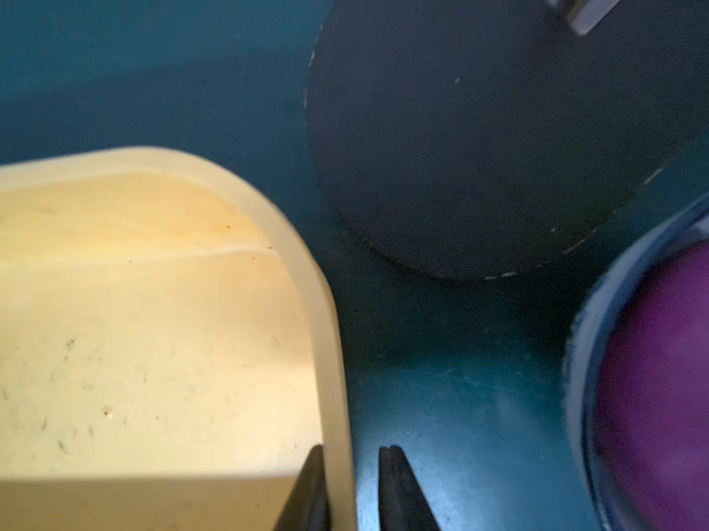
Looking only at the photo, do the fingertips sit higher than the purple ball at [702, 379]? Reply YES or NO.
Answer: NO
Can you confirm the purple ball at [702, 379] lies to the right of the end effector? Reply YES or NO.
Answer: YES
